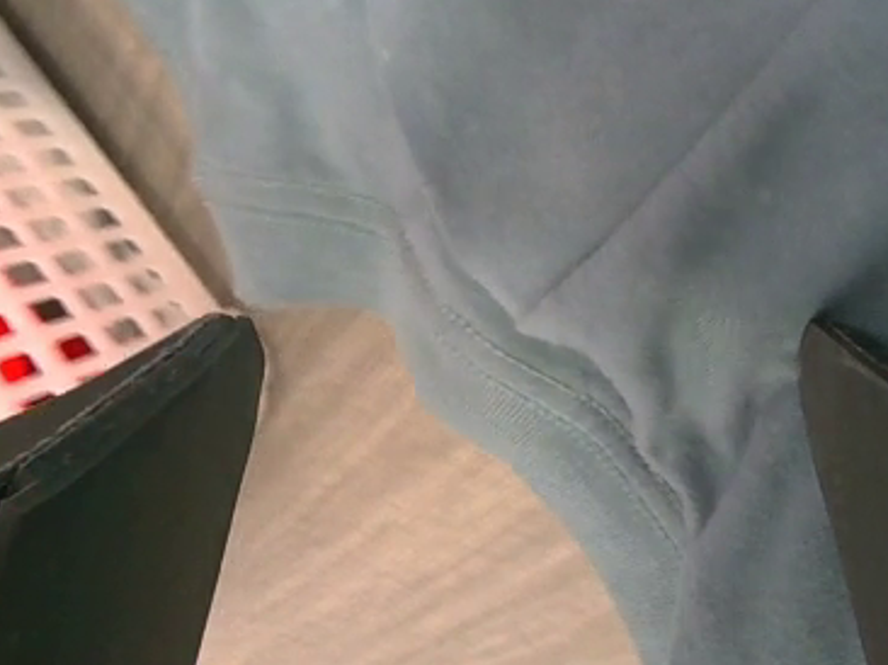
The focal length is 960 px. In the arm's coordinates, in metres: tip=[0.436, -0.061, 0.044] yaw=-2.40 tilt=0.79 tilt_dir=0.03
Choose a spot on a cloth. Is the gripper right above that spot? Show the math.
Cloth: pixel (634, 3)
Where the gripper would land: (589, 305)
Error right in the picture ~ 0.002 m
Error up in the picture ~ 0.050 m
Picture right, in the arm's axes = (cos(yaw), sin(yaw)) = (cos(-2.40), sin(-2.40)) = (-0.737, -0.675)
Picture up, in the arm's axes = (-sin(yaw), cos(yaw)) = (0.675, -0.737)
Move = error right * picture right + error up * picture up = 0.002 * (-0.737, -0.675) + 0.050 * (0.675, -0.737) = (0.032, -0.038) m
New position = tip + move = (0.436, -0.061) + (0.032, -0.038) = (0.468, -0.099) m
Distance to move = sqrt(0.032**2 + (-0.038)**2) = 0.050 m
Lined up (within 0.02 m)? 0.050 >= 0.02, so no
